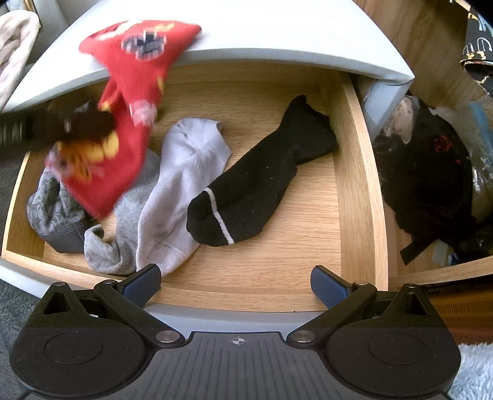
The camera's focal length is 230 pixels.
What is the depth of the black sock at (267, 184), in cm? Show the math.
Physical span ≈ 5.3 cm
Opposite edges: (240, 158), (282, 199)
Apparent span = √((282 - 240)² + (199 - 158)²) = 59 px
Distance from the camera = focal length × physical span / apparent span = 230 × 5.3 / 59 = 20.7 cm
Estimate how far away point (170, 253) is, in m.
0.196
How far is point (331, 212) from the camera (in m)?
0.215
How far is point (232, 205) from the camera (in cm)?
19.9
